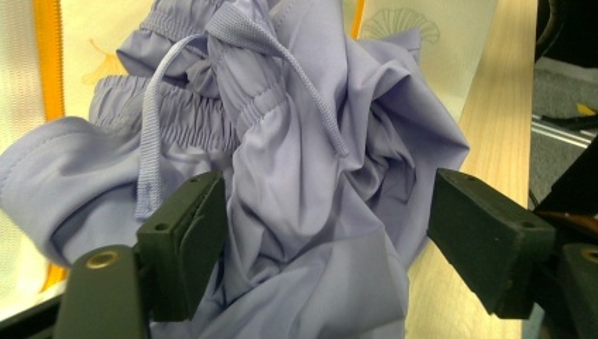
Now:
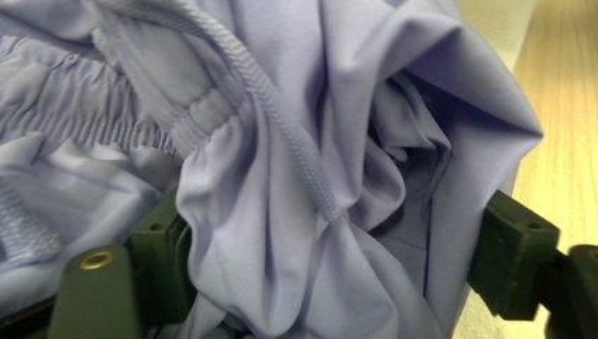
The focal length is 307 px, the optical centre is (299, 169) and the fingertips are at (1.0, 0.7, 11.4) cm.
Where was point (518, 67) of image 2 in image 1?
[465, 106]
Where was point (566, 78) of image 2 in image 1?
[501, 114]
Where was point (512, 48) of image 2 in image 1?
[461, 95]
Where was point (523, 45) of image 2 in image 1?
[470, 92]
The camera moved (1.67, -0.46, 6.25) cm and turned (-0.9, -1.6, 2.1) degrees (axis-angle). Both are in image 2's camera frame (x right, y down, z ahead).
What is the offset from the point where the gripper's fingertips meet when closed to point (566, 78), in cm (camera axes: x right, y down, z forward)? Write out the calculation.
In image 1: (501, 114)
Lens distortion: small
With the camera's turn undone = (501, 114) rotated by (0.9, 1.6, -2.1) degrees = (512, 100)
Shift in x = 512 − 566 = -54 px
Pixels from centre = 512 − 299 = 213 px
Depth = (focal length × move right − pixels from centre × move ahead) / shift = (307 × 1.67 − 213 × 6.25) / (-54) = (512.69 − 1331.25) / (-54) = -818.56 / (-54) = 15.2 cm
Right of the camera ≈ 13.4 cm
Down from the camera ≈ -4.5 cm
Offset = (right, down, depth) − fingertips = (13.4, -4.5, 15.2) − (1.0, 0.7, 11.4) = (12.4, -5.2, 3.8) cm
Between the fingers? no
